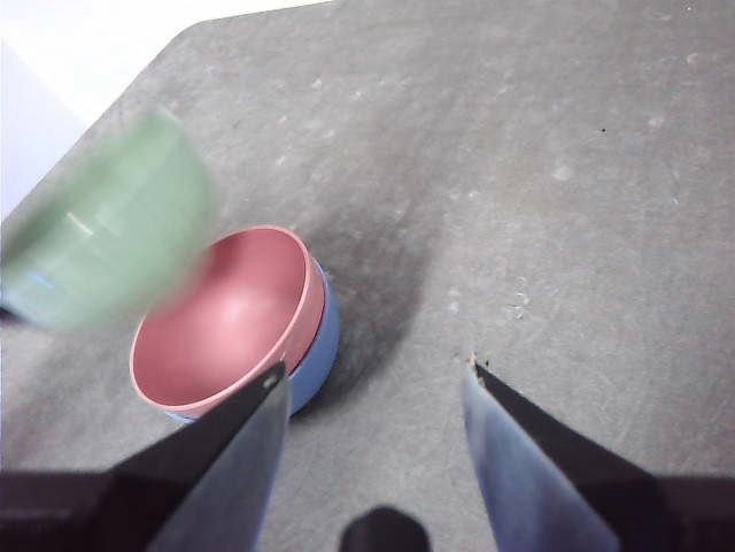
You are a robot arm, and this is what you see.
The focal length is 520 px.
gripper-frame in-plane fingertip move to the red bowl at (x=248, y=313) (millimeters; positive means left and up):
[108, -118]
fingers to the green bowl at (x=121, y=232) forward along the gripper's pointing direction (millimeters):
154
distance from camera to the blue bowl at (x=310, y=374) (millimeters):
343
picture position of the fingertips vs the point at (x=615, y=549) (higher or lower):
higher
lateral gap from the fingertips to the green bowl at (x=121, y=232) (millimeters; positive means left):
137
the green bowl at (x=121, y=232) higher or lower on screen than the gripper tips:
higher
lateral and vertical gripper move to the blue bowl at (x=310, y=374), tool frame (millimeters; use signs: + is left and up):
[43, -113]
